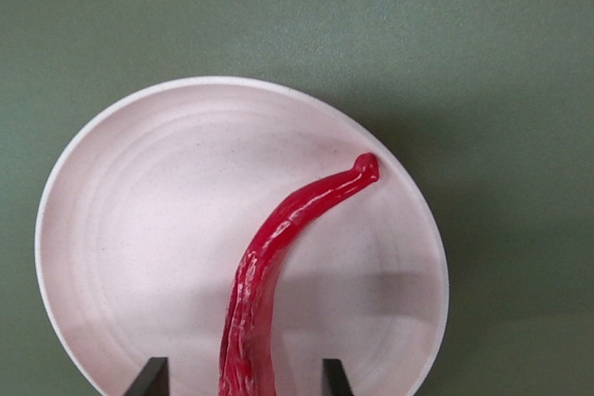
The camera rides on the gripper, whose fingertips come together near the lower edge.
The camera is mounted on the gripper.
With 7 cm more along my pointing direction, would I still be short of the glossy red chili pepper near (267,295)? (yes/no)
No.
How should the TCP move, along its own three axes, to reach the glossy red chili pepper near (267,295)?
Right 0.4 in; up 1.1 in; forward 1.1 in.
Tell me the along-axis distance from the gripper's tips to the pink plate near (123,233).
1.6 in.
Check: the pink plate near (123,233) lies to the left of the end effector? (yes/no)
Yes.
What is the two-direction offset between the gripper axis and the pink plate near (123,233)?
Left 2.5 in; up 2.2 in.
